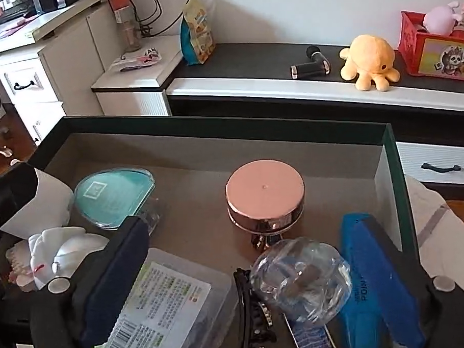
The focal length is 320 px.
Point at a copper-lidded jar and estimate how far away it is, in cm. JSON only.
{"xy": [265, 199], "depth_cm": 17.4}
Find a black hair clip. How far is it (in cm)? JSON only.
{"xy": [250, 342], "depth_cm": 13.4}
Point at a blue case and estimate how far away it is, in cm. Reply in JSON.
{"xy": [360, 319], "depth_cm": 14.3}
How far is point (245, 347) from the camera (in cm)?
12.9
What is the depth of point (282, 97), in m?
0.903
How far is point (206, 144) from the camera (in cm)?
24.4
